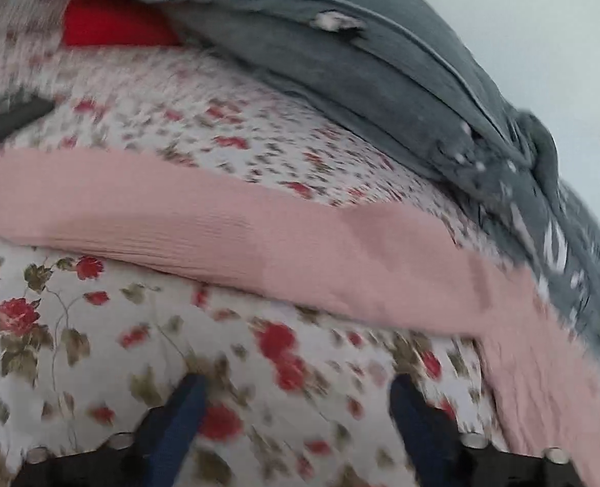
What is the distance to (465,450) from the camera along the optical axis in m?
0.060

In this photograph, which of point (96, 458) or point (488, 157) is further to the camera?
point (488, 157)

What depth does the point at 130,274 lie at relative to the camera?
0.130m

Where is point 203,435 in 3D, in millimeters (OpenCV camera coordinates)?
(-35, 68, 95)

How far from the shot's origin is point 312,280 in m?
0.175

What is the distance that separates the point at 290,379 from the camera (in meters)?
0.127

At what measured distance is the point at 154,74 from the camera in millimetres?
334

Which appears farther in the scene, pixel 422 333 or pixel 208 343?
pixel 422 333

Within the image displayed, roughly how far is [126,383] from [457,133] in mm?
502

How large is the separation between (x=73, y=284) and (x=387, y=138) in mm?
472

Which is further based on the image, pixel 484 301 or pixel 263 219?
pixel 484 301

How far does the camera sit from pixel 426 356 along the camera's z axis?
17.8 cm

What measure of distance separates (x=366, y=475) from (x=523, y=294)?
0.393 meters

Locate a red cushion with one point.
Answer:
[113,18]

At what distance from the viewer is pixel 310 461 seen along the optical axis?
10.3 cm

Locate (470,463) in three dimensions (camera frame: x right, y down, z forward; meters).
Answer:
(0.044, 0.053, 0.056)

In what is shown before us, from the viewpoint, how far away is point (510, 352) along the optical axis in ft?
0.746

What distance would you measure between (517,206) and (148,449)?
557 millimetres
